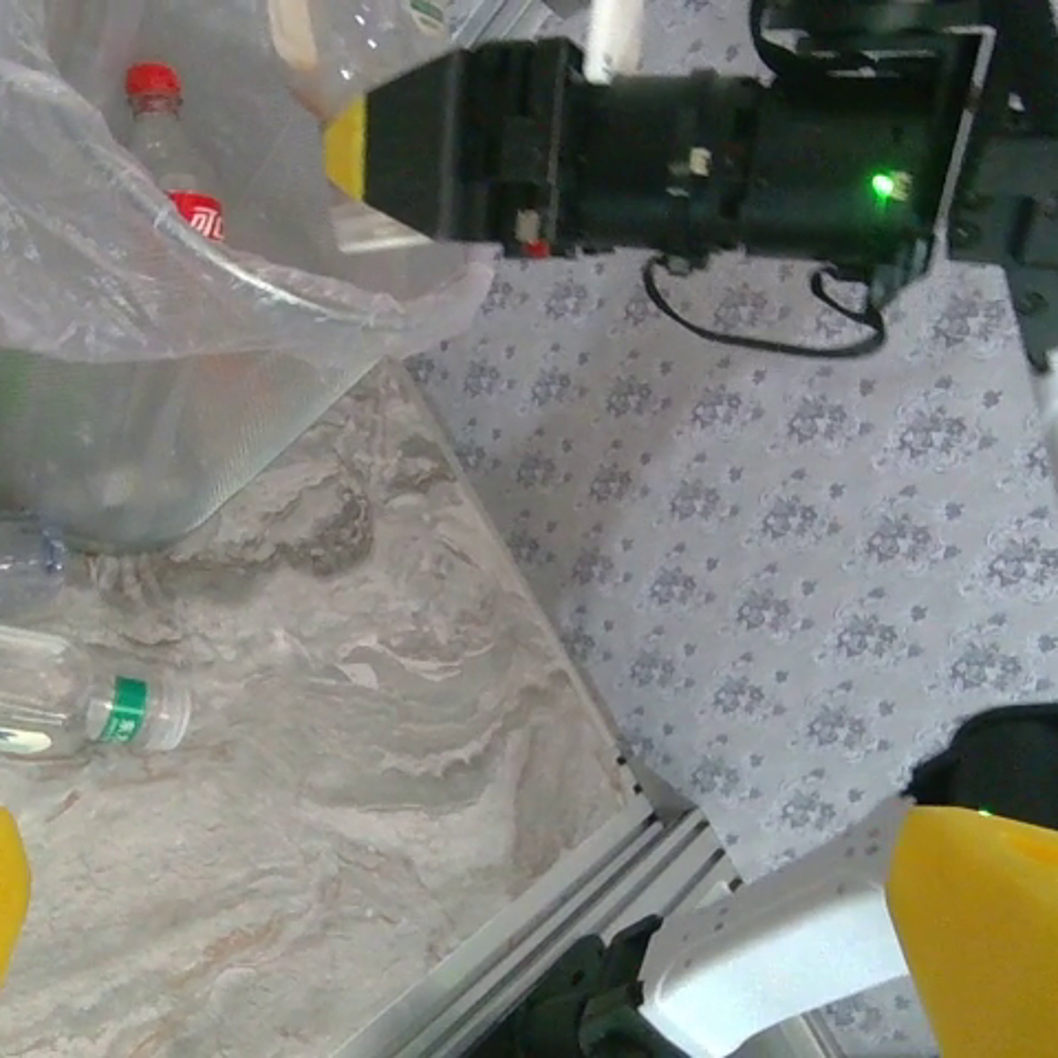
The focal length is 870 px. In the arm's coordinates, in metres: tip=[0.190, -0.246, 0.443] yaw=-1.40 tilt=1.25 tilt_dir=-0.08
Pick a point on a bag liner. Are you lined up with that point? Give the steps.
Bag liner: at (58, 243)
Spot straight below the gripper: below the picture
Gap right in the picture ≈ -0.072 m
Gap up in the picture ≈ 0.299 m
Picture right, in the arm's axes = (cos(yaw), sin(yaw)) = (cos(-1.40), sin(-1.40)) = (0.170, -0.985)
Picture up, in the arm's axes = (-sin(yaw), cos(yaw)) = (0.985, 0.170)
Move = gap right · picture right + gap up · picture up = -0.072 · (0.170, -0.985) + 0.299 · (0.985, 0.170) = (0.282, 0.122) m
Target = tip + move = (0.190, -0.246) + (0.282, 0.122) = (0.472, -0.124) m
Distance to move = √(0.282² + 0.122²) = 0.307 m
Lined up (within 0.02 m)? 0.307 ≥ 0.02, so no
